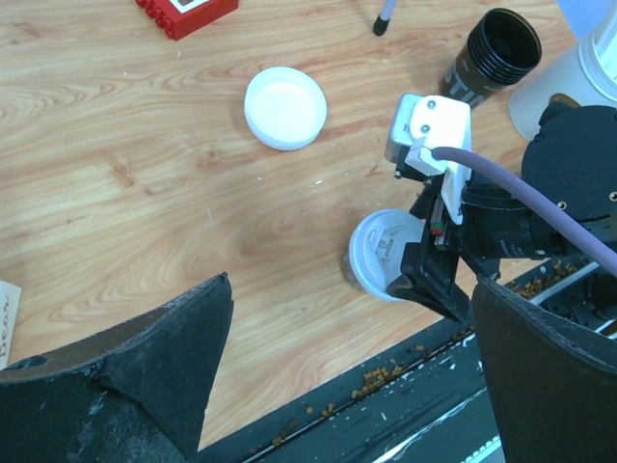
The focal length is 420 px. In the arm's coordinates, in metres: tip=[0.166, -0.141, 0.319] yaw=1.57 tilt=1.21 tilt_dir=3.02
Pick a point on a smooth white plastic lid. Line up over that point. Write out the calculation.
Smooth white plastic lid: at (283, 105)
Going straight down, the gripper lands at: (254, 336)
Error right in the image ≈ 0.010 m
Error up in the image ≈ 0.260 m
Image right, in the arm's axes = (cos(yaw), sin(yaw)) = (cos(1.57), sin(1.57)) = (0.001, 1.000)
Image up, in the arm's axes = (-sin(yaw), cos(yaw)) = (-1.000, 0.001)
Move = error right × image right + error up × image up = 0.010 × (0.001, 1.000) + 0.260 × (-1.000, 0.001) = (-0.260, 0.010) m
New position = tip + move = (0.166, -0.141) + (-0.260, 0.010) = (-0.094, -0.131) m
Distance to move = √((-0.260)² + 0.010²) = 0.260 m
Lined up before moving (within 0.02 m)? 0.260 ≥ 0.02, so no
